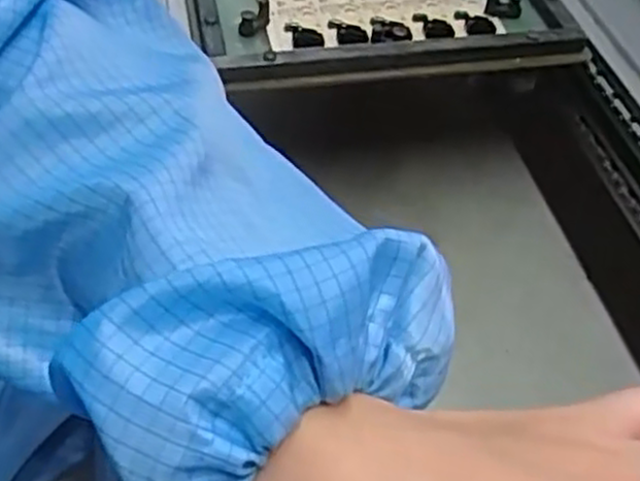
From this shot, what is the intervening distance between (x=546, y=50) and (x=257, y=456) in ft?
0.97

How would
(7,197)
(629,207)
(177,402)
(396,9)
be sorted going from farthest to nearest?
(396,9), (629,207), (7,197), (177,402)

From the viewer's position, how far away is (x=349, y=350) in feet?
0.65

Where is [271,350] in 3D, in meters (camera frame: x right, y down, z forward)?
(-0.012, 0.027, 0.195)

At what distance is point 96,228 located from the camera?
0.23 m

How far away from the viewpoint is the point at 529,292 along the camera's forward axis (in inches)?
17.69

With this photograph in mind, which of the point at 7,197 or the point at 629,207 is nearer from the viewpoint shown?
the point at 7,197

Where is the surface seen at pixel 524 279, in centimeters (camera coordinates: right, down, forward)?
(11.8, 2.2, 45.2)

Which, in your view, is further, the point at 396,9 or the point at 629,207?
the point at 396,9

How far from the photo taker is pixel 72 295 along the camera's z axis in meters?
0.26

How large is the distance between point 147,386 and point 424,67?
0.26 meters

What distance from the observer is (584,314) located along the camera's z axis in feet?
1.45

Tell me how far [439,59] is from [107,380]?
271 millimetres

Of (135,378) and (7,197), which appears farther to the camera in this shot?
(7,197)

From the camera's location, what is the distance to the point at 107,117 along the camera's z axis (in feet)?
0.80

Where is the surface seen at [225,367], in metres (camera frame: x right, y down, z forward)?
(-0.023, 0.030, 0.188)

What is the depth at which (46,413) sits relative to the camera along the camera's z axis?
0.47 m

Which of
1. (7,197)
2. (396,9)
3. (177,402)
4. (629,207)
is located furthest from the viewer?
(396,9)

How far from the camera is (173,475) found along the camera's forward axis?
18.3 centimetres

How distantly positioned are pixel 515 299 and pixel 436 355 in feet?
0.75

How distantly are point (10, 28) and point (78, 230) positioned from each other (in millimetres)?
79

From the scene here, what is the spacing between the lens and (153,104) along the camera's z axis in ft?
0.82

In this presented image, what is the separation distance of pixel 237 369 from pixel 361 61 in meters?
0.24
